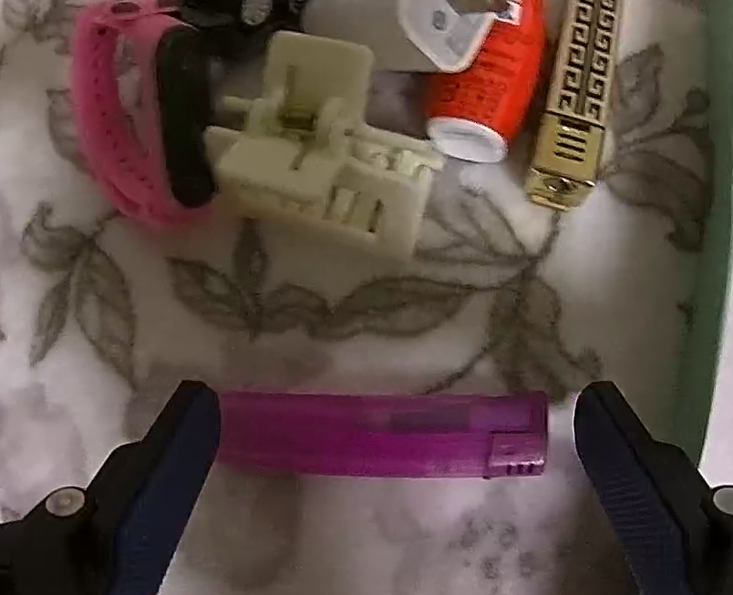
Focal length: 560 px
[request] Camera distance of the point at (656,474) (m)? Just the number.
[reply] 0.080
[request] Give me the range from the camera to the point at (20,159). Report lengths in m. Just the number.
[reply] 0.166
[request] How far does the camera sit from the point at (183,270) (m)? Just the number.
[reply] 0.150
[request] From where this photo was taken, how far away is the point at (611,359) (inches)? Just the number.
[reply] 5.2
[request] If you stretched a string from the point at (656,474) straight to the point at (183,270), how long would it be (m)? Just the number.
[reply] 0.126
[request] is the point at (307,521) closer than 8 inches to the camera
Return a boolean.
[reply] True
